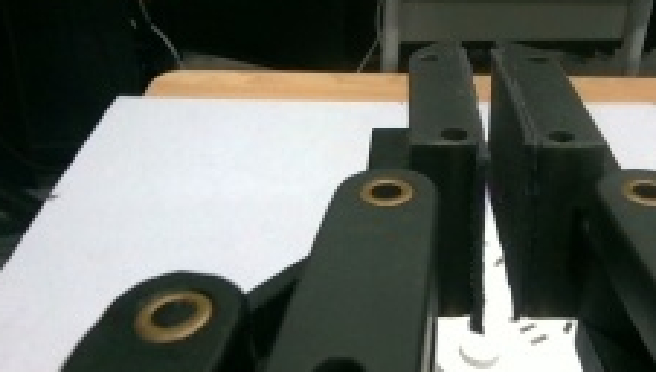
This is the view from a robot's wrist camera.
The depth of the spot at pixel (204, 30) is two hundred centimetres.
Between the spot at pixel (204, 222) and the spot at pixel (56, 111), the one lying at greater depth is the spot at pixel (56, 111).
The spot at pixel (210, 42) is at a depth of two hundred two centimetres.
The distance from the camera to the spot at pixel (280, 260) is thirty-three centimetres.
The camera is separated from the spot at pixel (111, 140) by forty-four centimetres.
From the viewpoint of this photo, the spot at pixel (13, 59) is one hundred thirty-eight centimetres away.
Going straight from the spot at pixel (204, 222) to the spot at pixel (56, 111) covers one hundred twenty-four centimetres.
